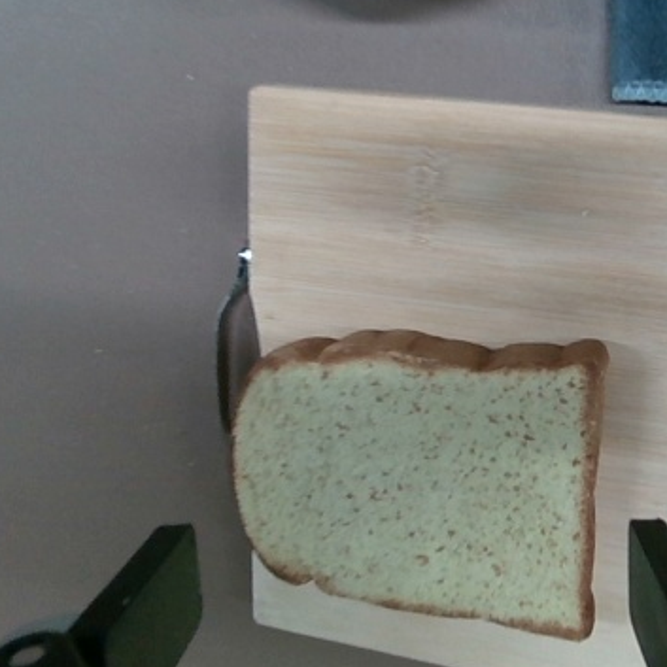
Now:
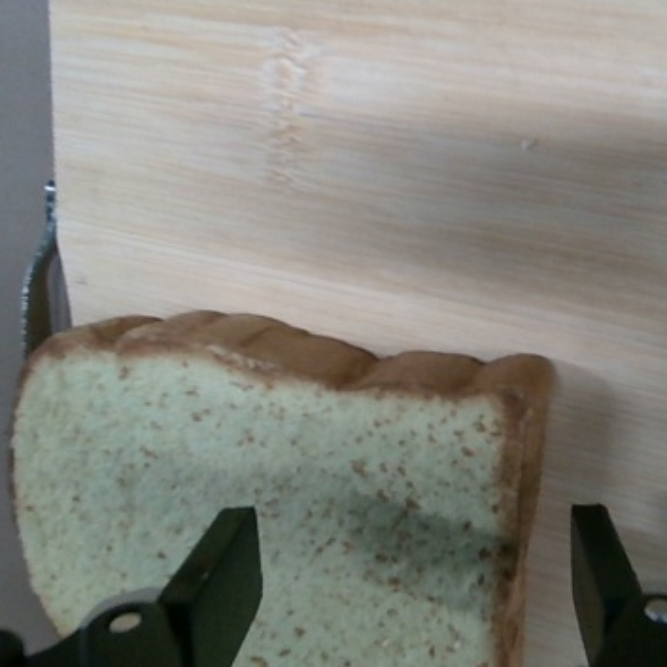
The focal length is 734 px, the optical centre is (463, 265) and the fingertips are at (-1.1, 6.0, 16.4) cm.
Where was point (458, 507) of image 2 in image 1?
[559, 435]
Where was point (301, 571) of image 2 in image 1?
[453, 492]
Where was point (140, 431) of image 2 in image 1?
[337, 413]
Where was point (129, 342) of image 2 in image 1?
[329, 355]
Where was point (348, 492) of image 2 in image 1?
[486, 435]
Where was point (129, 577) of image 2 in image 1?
[325, 514]
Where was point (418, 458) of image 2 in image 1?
[532, 408]
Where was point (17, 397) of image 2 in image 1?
[240, 400]
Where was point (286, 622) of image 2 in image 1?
[442, 528]
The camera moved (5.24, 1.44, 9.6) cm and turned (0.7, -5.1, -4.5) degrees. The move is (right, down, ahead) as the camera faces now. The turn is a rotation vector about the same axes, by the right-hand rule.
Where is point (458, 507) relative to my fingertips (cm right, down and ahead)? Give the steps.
Same point in image 1: (559, 435)
Lens distortion: small
Corrected for the turn = (559, 435) rotated by (-0.7, 5.1, 4.5) degrees = (612, 457)
Shift in x = 612 - 458 = 154 px
Pixels from centre = 612 - 463 = 149 px
Depth = (focal length * move right - pixels from centre * move ahead) / shift = (734 * 5.24 - 149 * 9.6) / 154 = (3846.16 - 1430.4) / 154 = 2415.76 / 154 = 15.7 cm
Right of the camera = (x - centre x) * depth / focal length = (458 - 463) * 15.7 / 734 = -0.1 cm
Down from the camera = (y - centre y) * depth / focal length = (507 - 265) * 15.7 / 734 = 5.2 cm
From the fingertips = (right, down, depth) - fingertips = (-0.1, 5.2, 15.7) - (-1.1, 6.0, 16.4) = (1.0, -0.8, -0.7) cm
Would closing now pinch that exact spot? yes
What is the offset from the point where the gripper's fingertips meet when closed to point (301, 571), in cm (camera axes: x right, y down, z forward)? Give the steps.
Same point in image 1: (453, 492)
Lens distortion: small
Corrected for the turn = (453, 492) rotated by (-0.7, 5.1, 4.5) degrees = (500, 503)
Shift in x = 500 - 301 = 199 px
Pixels from centre = 500 - 463 = 37 px
Depth = (focal length * move right - pixels from centre * move ahead) / shift = (734 * 5.24 - 37 * 9.6) / 199 = (3846.16 - 355.2) / 199 = 3490.96 / 199 = 17.5 cm
Right of the camera = (x - centre x) * depth / focal length = (301 - 463) * 17.5 / 734 = -3.9 cm
Down from the camera = (y - centre y) * depth / focal length = (571 - 265) * 17.5 / 734 = 7.3 cm
From the fingertips = (right, down, depth) - fingertips = (-3.9, 7.3, 17.5) - (-1.1, 6.0, 16.4) = (-2.8, 1.3, 1.1) cm
Would closing now pinch that exact spot? maybe
